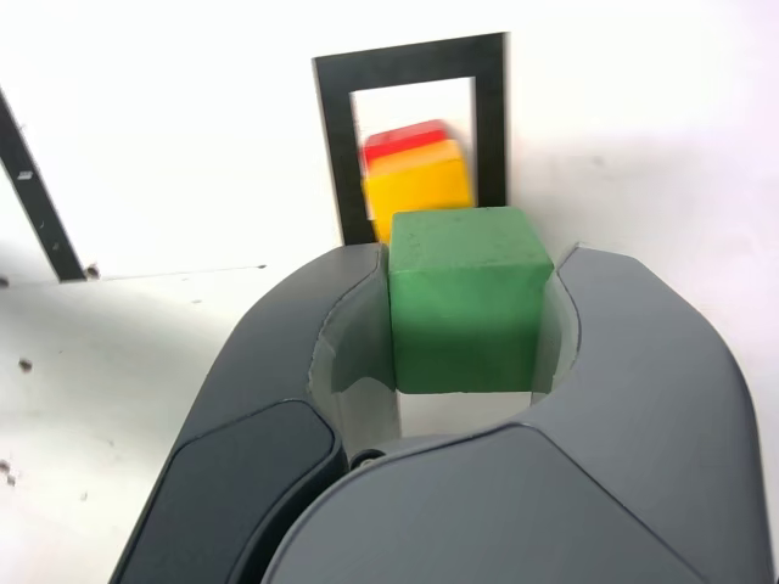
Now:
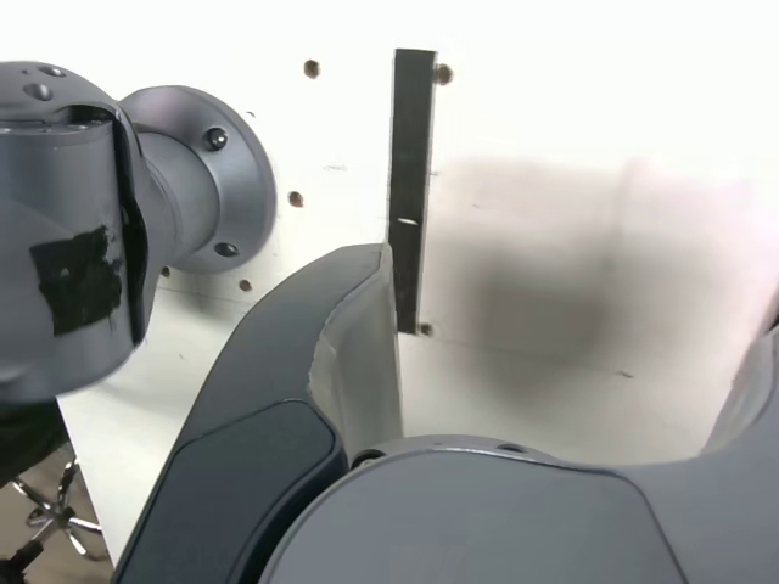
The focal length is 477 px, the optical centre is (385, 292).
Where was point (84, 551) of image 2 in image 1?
out of view
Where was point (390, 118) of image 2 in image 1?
out of view
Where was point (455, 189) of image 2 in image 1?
[47, 136]
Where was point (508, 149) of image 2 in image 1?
[68, 90]
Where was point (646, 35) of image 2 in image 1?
out of view
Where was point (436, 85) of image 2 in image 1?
out of view
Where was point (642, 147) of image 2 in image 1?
[165, 63]
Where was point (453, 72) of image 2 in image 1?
out of view
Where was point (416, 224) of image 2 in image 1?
[34, 177]
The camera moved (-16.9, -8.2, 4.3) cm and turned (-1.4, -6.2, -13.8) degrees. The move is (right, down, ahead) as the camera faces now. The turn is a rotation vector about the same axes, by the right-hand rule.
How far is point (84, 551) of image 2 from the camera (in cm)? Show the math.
Same point in image 1: out of view, so can't triangulate
Estimated depth ≈ 176.6 cm
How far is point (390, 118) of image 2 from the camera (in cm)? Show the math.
Same point in image 1: out of view, so can't triangulate
Estimated depth ≈ 23.0 cm
